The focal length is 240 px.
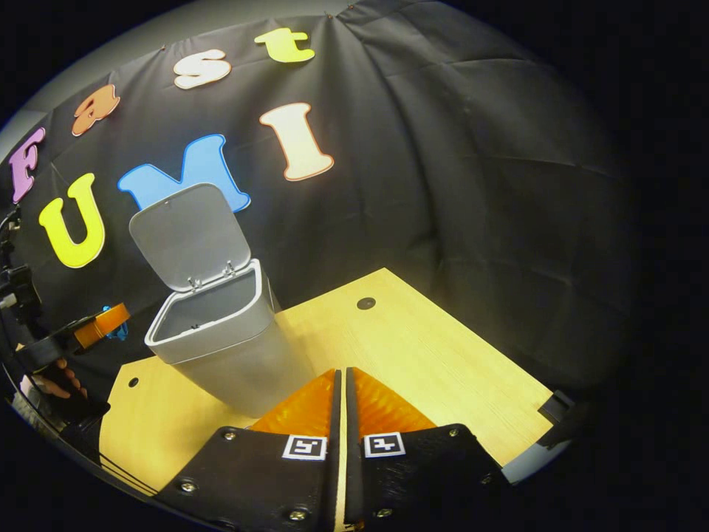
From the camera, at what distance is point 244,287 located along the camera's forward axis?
1.408 ft

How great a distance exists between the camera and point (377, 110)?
2.281ft

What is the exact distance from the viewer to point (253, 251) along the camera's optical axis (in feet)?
2.29

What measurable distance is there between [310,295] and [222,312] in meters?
0.42

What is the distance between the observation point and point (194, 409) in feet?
1.24

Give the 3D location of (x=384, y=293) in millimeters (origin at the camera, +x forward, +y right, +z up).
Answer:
(736, 95, -98)

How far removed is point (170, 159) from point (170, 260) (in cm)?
42.6

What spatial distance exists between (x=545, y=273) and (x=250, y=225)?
972 millimetres

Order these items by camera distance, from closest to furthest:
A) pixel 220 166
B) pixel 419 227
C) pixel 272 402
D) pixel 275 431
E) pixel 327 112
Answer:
pixel 275 431 → pixel 272 402 → pixel 220 166 → pixel 327 112 → pixel 419 227

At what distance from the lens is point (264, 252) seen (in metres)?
0.71

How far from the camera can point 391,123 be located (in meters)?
0.72

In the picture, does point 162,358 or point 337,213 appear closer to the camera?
point 162,358

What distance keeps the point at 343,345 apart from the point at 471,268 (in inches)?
22.54

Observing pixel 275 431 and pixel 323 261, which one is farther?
pixel 323 261

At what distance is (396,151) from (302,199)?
1.322 feet

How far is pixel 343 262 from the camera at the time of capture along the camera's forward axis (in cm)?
85.0

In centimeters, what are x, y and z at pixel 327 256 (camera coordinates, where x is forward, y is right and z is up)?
(81.4, -9.3, 3.6)

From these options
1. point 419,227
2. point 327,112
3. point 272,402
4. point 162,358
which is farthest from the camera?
point 419,227

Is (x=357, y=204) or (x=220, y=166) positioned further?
(x=357, y=204)

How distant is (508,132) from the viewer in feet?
1.59

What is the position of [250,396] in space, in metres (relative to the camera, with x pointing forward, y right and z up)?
(0.324, -0.178, -0.256)

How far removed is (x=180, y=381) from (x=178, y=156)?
760mm

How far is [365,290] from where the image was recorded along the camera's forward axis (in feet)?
2.54
